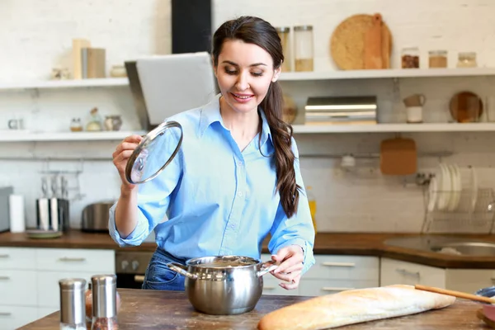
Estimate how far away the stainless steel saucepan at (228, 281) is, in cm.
172.7
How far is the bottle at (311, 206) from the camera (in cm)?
410.7
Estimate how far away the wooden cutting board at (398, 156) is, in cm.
400.4
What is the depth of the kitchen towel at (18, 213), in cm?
434.8
